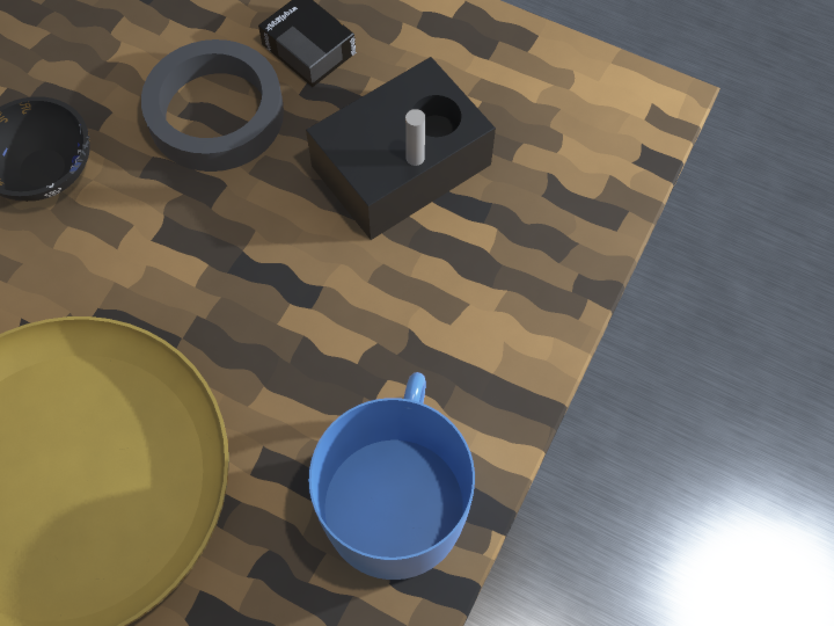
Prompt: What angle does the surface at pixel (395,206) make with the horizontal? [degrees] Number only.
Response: 90

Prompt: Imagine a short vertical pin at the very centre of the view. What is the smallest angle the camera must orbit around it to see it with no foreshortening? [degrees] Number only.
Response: 65

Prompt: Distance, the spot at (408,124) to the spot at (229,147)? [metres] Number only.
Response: 0.149

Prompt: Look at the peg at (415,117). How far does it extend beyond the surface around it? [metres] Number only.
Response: 0.047

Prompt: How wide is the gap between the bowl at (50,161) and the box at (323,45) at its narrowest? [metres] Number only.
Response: 0.151

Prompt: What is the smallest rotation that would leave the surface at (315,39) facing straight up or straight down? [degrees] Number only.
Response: 0

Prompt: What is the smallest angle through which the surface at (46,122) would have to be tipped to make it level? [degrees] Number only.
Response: 50

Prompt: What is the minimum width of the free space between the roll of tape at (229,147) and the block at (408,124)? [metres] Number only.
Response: 0.037

